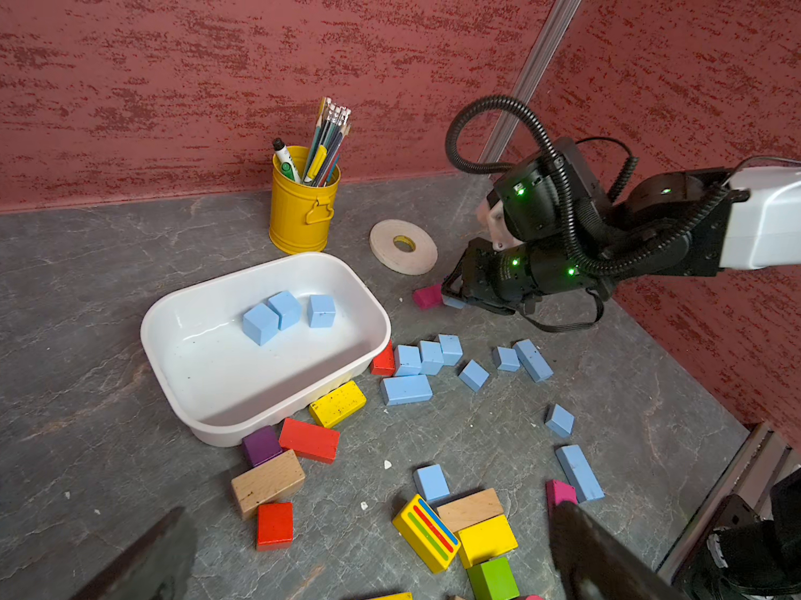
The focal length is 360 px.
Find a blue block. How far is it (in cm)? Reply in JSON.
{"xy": [582, 479], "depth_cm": 43.5}
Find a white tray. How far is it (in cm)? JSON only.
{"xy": [236, 385], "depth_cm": 40.0}
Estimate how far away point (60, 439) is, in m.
0.33
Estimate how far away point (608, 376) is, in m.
0.58
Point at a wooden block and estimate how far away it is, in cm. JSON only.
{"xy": [272, 481], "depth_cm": 32.7}
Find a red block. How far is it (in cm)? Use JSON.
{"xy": [315, 441], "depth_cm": 37.5}
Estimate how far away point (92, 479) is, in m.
0.32
